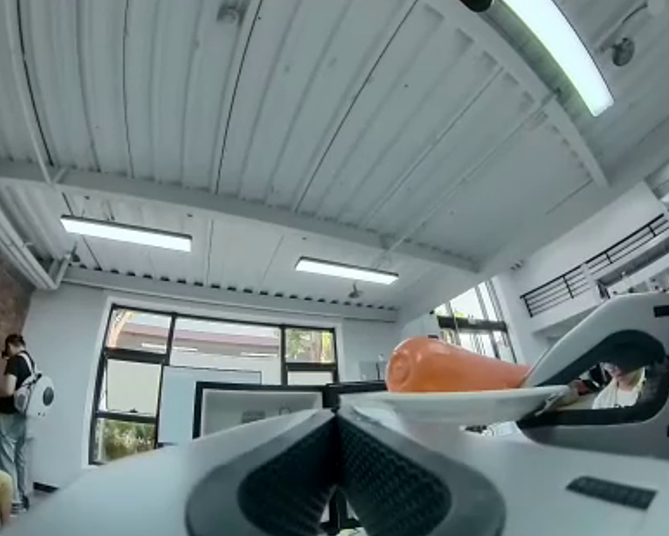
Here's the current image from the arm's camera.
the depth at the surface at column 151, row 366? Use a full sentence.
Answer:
The surface at column 151, row 366 appears at a camera distance of 307.4cm.
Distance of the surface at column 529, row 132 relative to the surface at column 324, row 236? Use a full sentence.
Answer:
As the crow flies, the surface at column 324, row 236 to the surface at column 529, row 132 is 202.4cm.
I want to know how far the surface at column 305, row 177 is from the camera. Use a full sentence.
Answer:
The camera is separated from the surface at column 305, row 177 by 211.2cm.
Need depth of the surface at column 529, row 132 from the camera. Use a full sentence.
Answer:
The surface at column 529, row 132 has a depth from the camera of 177.1cm.
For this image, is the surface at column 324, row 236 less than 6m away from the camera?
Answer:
yes
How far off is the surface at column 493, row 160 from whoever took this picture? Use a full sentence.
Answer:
Seen from the camera, the surface at column 493, row 160 lies at a depth of 203.3cm.
